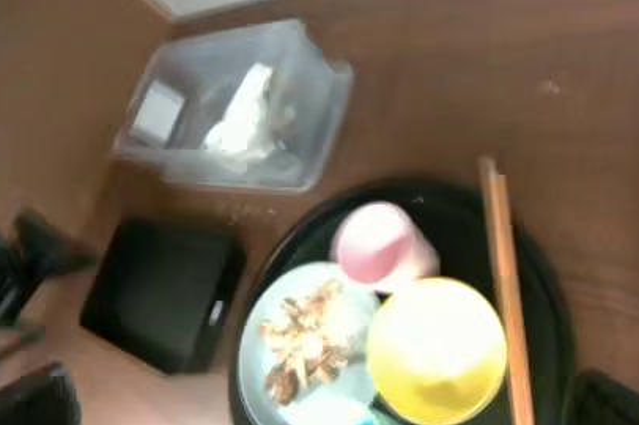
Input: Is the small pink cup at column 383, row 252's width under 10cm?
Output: yep
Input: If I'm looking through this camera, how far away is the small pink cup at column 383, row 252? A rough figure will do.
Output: Roughly 46cm from the viewpoint.
